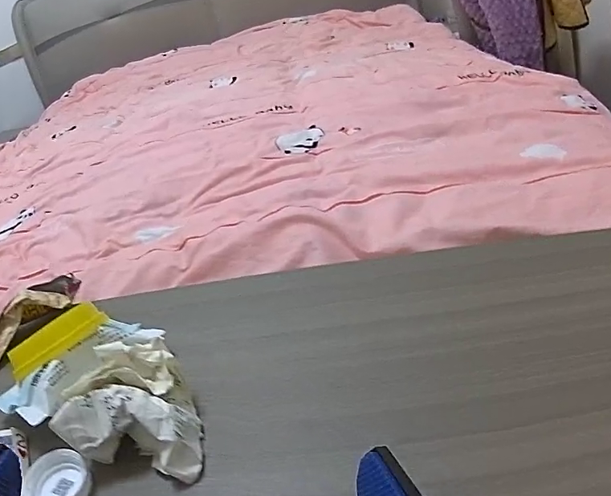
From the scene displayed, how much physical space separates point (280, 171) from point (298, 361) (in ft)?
1.71

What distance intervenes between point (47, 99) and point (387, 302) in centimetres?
237.9

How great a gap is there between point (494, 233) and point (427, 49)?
1.07m

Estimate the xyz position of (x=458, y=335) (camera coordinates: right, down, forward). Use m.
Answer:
(0.092, 0.048, 0.279)

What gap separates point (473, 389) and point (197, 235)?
0.46 meters

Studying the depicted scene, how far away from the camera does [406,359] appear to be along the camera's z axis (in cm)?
27.0

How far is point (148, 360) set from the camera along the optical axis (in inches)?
9.98

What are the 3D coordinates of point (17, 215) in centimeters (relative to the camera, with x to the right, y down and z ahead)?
(-58.7, -8.4, 89.7)

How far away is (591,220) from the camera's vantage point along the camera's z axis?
514mm

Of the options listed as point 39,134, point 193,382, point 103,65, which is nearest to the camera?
point 193,382

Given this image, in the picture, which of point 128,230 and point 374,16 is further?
point 374,16

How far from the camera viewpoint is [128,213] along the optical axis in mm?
750

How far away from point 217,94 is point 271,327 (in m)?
1.12

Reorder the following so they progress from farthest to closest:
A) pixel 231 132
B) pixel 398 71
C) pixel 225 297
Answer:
pixel 398 71 → pixel 231 132 → pixel 225 297

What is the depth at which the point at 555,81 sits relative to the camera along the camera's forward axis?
95.5cm

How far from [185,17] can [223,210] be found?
1732 mm

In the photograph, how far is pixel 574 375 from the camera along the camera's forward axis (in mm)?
238

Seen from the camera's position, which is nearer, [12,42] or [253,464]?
[253,464]

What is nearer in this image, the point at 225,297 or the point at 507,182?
the point at 225,297

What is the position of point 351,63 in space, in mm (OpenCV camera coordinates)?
(148, -519, 1329)

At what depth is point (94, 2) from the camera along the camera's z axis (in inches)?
77.87

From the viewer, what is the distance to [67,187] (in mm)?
936

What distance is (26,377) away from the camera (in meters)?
0.26
